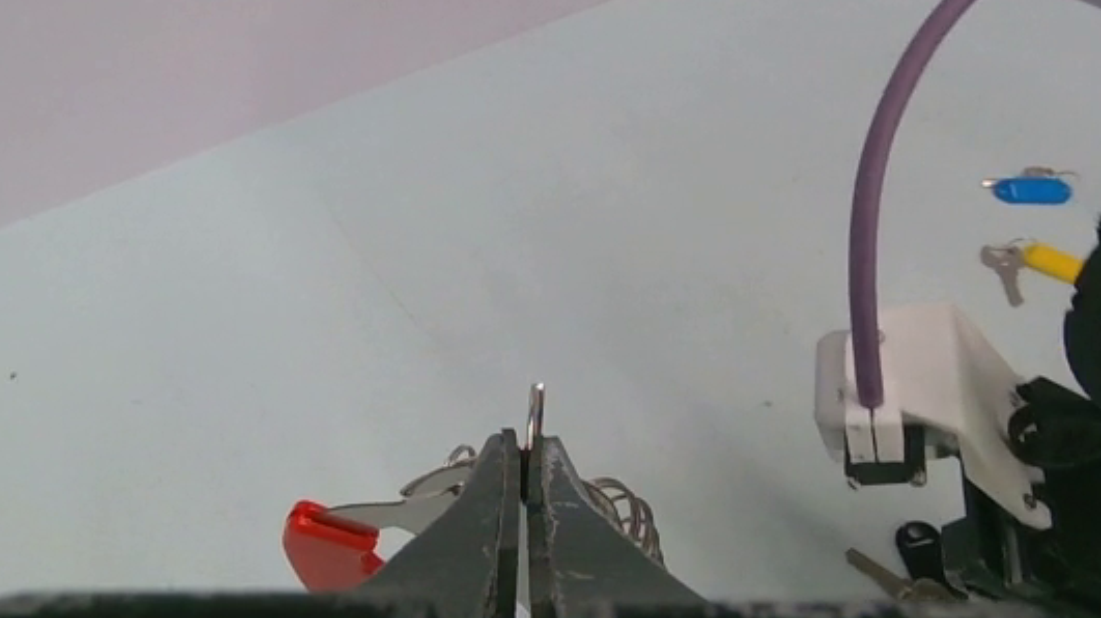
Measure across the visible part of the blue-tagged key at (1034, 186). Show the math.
Real size ≈ 5.6 cm
Endpoints: (983, 186), (1068, 186)
Size in the image = 1068 − 983 = 85 px
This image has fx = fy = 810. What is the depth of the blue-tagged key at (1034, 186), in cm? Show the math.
Distance = focal length × real size / size in the image = 810 × 5.6 / 85 = 53.4 cm
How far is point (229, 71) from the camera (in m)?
0.65
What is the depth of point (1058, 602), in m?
0.26
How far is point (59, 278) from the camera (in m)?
0.60
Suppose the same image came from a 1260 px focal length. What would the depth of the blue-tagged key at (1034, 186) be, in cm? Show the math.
Distance = focal length × real size / size in the image = 1260 × 5.6 / 85 = 83.0 cm
